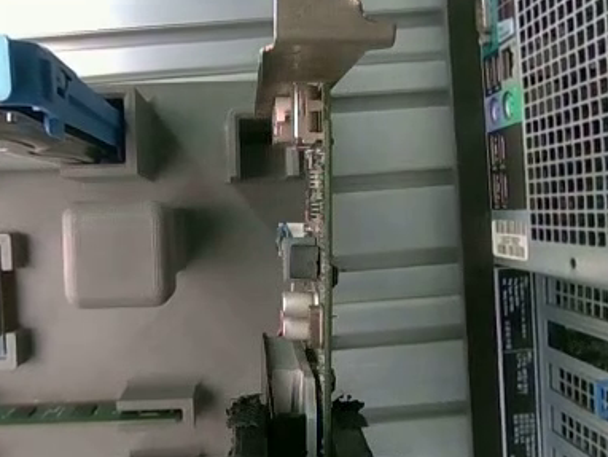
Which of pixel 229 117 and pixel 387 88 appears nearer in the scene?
pixel 229 117

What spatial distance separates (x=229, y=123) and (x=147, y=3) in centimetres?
8.9

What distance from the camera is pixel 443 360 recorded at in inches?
12.66

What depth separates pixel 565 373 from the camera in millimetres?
286

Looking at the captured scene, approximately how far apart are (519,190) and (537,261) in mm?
33

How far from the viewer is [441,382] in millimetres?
322

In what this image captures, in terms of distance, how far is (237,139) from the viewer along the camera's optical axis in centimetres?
26.8

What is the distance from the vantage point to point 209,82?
1.003 feet

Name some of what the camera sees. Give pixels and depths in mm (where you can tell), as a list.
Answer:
- gpu (307, 220)
- narrow memory stick (40, 414): 283 mm
- white sticker (508, 241): 290 mm
- open computer case (580, 91): 221 mm

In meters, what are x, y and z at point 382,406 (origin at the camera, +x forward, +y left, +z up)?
(0.320, -0.040, -0.091)

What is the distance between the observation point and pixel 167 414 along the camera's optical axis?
0.283m

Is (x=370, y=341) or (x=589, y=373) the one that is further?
(x=370, y=341)

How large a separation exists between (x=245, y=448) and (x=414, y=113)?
0.751ft

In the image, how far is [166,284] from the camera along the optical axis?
16.9 cm

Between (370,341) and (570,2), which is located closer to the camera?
(570,2)

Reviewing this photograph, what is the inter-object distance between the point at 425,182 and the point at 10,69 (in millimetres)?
219

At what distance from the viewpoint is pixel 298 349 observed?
0.508 ft

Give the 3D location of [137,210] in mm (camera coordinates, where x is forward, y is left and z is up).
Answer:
(166, 45, 5)
